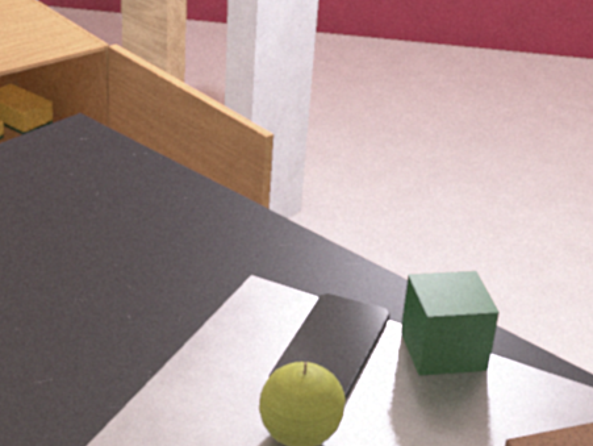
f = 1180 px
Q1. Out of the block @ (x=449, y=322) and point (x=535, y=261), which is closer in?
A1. The block @ (x=449, y=322).

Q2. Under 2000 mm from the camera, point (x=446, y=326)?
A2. Yes.

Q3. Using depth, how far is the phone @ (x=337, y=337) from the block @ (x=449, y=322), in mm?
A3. Approx. 107 mm.

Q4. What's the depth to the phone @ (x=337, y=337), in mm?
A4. Approx. 1044 mm.

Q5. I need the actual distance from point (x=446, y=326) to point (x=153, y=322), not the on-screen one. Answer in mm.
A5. Approx. 262 mm.

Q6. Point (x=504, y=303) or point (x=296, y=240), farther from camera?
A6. Point (x=504, y=303).

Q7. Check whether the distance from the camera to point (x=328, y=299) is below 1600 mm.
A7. Yes.

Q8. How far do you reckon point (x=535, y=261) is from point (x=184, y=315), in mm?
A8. Approx. 1931 mm.

